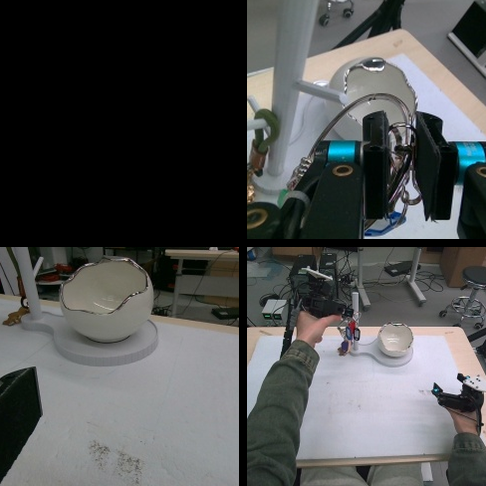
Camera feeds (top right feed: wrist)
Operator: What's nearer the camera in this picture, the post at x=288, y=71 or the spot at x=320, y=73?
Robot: the post at x=288, y=71
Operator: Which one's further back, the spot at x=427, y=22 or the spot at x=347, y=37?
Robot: the spot at x=427, y=22
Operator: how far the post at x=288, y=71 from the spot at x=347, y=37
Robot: 130 centimeters
